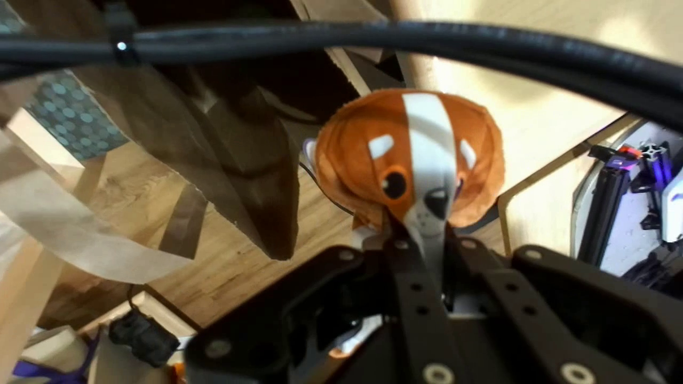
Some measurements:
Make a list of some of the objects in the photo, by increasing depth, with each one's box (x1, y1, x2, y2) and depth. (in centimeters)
- black plastic part: [588, 145, 638, 169], 53.7 cm
- black plastic part: [577, 167, 630, 267], 55.5 cm
- black plastic part: [631, 141, 672, 230], 57.9 cm
- black plastic part: [621, 252, 671, 294], 74.7 cm
- black plastic part: [108, 308, 180, 367], 124.7 cm

